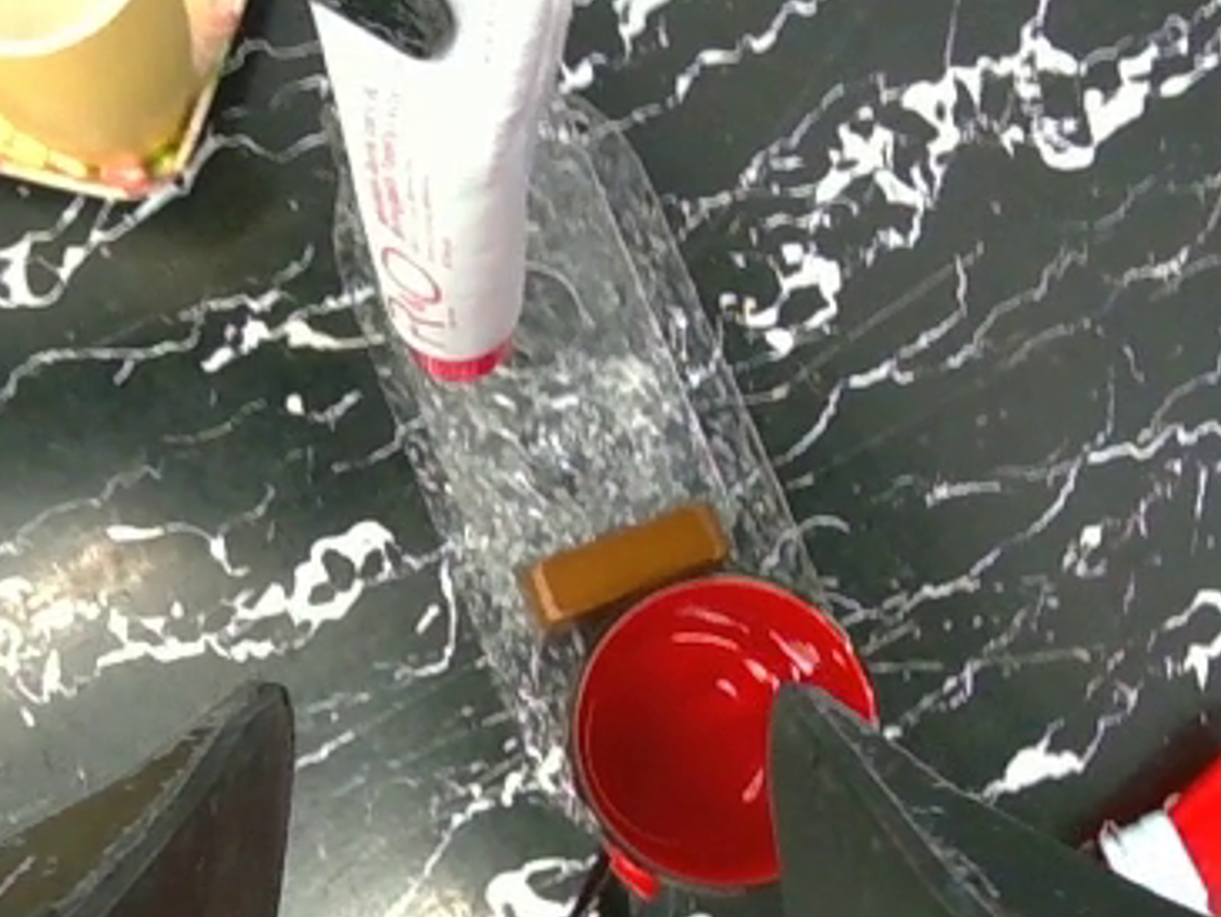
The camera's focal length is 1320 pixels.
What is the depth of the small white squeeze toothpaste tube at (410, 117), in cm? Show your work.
Actual size ≈ 3.6 cm
Opposite edges: (337, 105), (539, 139)
Size in pixels = √((539 − 337)² + (139 − 105)²) = 205 px
Distance = focal length × actual size / size in pixels = 1320 × 3.6 / 205 = 23.2 cm
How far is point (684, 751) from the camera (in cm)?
40.3
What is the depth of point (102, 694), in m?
0.451
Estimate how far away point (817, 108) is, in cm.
49.5
